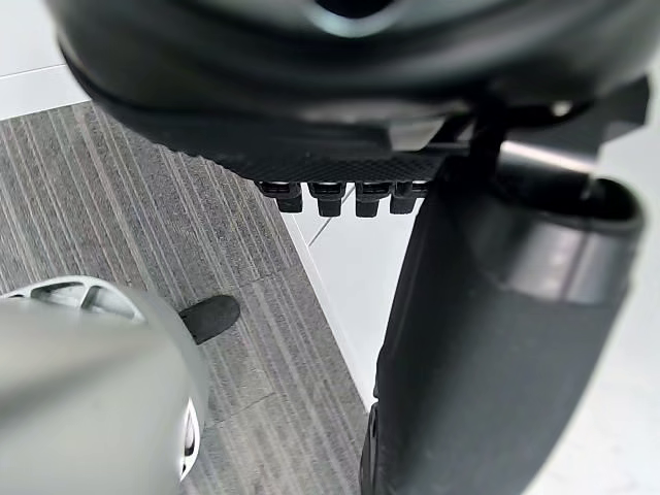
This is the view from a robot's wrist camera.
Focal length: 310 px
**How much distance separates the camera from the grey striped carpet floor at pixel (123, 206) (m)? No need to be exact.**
0.57 meters

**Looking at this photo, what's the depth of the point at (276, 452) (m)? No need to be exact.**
0.60 meters

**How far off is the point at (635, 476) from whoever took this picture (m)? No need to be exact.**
0.15 meters

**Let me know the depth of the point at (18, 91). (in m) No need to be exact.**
0.50 meters

